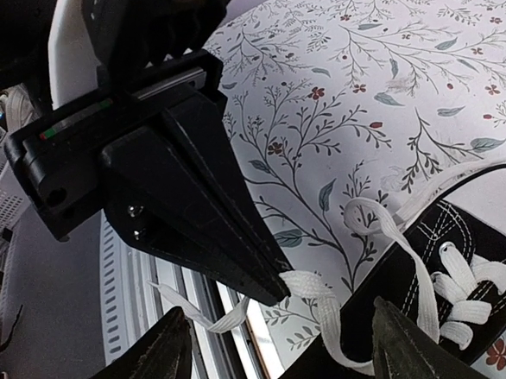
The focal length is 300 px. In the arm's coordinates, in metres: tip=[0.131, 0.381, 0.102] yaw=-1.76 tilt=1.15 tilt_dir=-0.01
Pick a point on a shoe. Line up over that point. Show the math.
Shoe: at (480, 236)
Going straight down, the gripper lands at: (328, 335)
Offset right in the picture ≈ 0.090 m
Offset up in the picture ≈ 0.031 m
Picture right, in the arm's axes = (cos(yaw), sin(yaw)) = (cos(-1.76), sin(-1.76)) = (-0.188, -0.982)
Picture up, in the arm's axes = (-sin(yaw), cos(yaw)) = (0.982, -0.188)
Move = offset right · picture right + offset up · picture up = 0.090 · (-0.188, -0.982) + 0.031 · (0.982, -0.188) = (0.014, -0.094) m
Target = tip + move = (0.131, 0.381) + (0.014, -0.094) = (0.145, 0.287) m
Distance to move = √(0.014² + (-0.094)²) = 0.095 m
Already lined up (within 0.02 m)? 0.095 ≥ 0.02, so no
